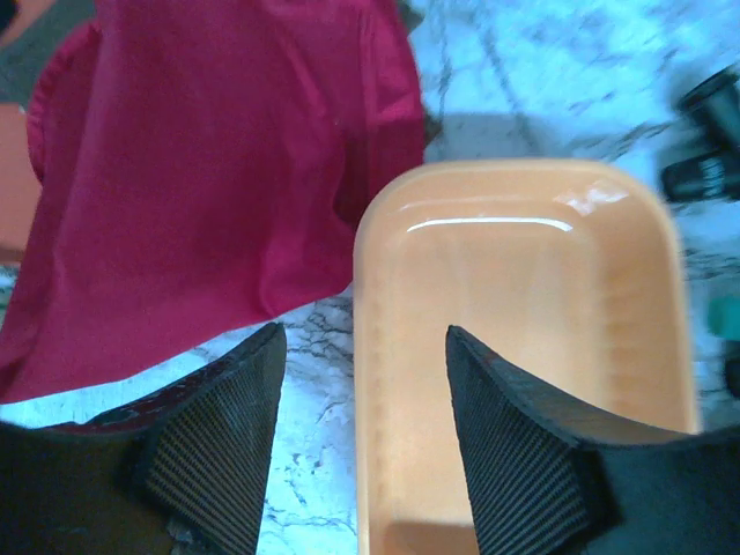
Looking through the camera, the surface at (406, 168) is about 0.29 metres away.
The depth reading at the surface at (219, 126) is 0.24 metres.
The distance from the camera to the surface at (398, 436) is 0.28 metres.
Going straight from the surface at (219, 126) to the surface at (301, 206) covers 0.06 metres.
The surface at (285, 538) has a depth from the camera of 0.28 metres.
